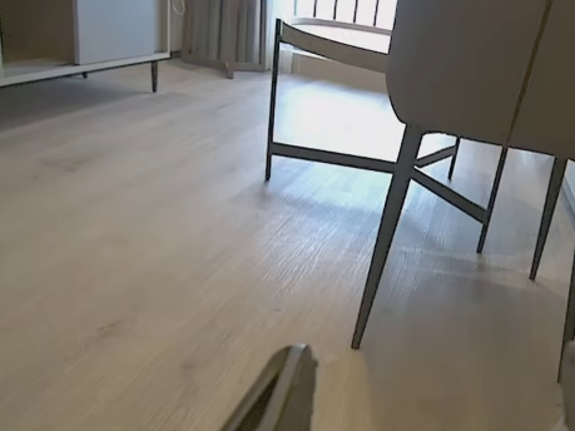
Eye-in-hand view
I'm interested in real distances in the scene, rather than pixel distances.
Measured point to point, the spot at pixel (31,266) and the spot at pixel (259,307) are 0.45 m apart.
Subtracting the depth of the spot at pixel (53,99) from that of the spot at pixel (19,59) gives -0.37 m.
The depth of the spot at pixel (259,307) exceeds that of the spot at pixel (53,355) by 0.17 m.
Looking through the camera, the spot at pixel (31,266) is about 1.32 m away.
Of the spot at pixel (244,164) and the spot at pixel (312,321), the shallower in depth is the spot at pixel (312,321).
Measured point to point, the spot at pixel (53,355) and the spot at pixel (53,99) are 1.78 m apart.
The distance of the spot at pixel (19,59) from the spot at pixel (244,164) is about 0.81 m.
